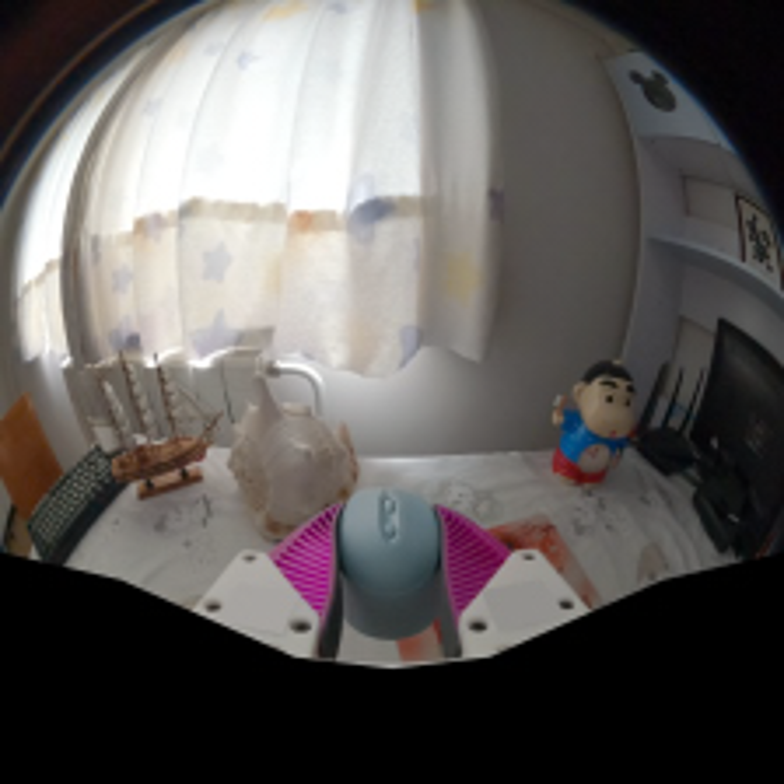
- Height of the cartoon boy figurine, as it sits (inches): 8.2
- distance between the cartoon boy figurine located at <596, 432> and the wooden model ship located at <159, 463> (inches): 26.4
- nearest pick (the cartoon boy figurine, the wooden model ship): wooden model ship
